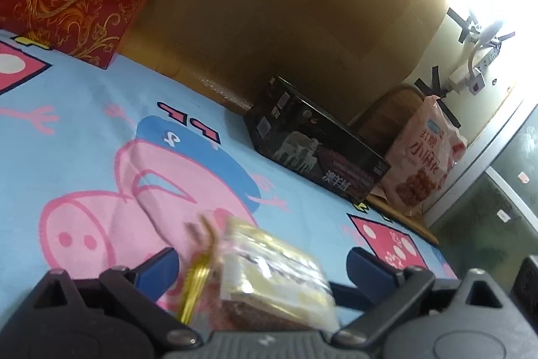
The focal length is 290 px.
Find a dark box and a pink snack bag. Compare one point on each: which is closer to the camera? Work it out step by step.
Dark box: pixel (290, 130), depth ≈ 34.4 cm
Pink snack bag: pixel (427, 148), depth ≈ 49.4 cm
Comparison: 34.4 < 49.4
Closer to the camera: dark box
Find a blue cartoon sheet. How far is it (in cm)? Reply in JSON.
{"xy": [82, 169], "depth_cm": 15.4}
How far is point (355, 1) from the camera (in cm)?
35.7
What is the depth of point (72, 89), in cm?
20.1
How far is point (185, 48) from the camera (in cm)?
37.7
